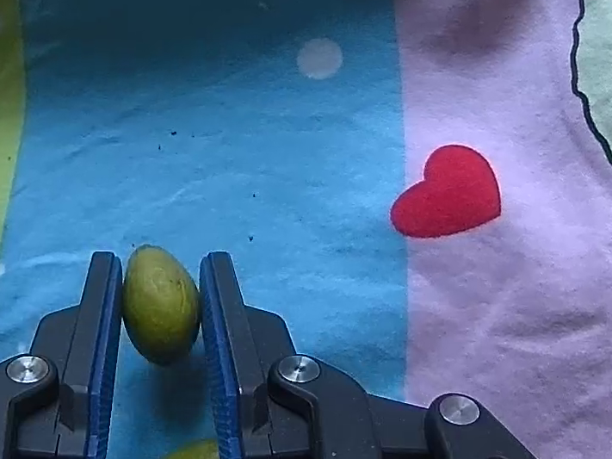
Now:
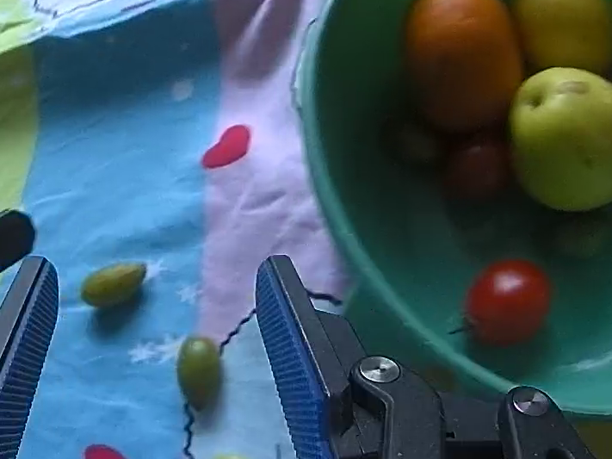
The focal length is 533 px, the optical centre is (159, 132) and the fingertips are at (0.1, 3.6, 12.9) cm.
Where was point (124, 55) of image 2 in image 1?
out of view
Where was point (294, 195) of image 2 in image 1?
out of view
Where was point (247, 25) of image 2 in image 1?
out of view
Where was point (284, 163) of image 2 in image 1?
[596, 253]
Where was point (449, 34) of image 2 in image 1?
out of view
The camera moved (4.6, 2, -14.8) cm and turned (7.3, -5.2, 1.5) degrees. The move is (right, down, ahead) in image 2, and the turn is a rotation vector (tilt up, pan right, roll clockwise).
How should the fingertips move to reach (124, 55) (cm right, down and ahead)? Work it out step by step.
In image 1: out of view, so can't triangulate
Depth: about 30.3 cm
Right of the camera = (x - centre x) * depth / focal length = (124 - 159) * 30.3 / 533 = -2.0 cm
Down from the camera = (y - centre y) * depth / focal length = (55 - 132) * 30.3 / 533 = -4.4 cm
Offset = (right, down, depth) - fingertips = (-2.0, -4.4, 30.3) - (0.1, 3.6, 12.9) = (-2.1, -8.0, 17.4) cm
Between the fingers? no
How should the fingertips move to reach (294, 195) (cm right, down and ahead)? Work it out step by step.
In image 1: out of view, so can't triangulate
Depth: about 20.4 cm
Right of the camera: about 5.3 cm
Down from the camera: about 2.5 cm
Offset = (right, down, depth) - fingertips = (5.3, 2.5, 20.4) - (0.1, 3.6, 12.9) = (5.2, -1.1, 7.5) cm
Between the fingers? no
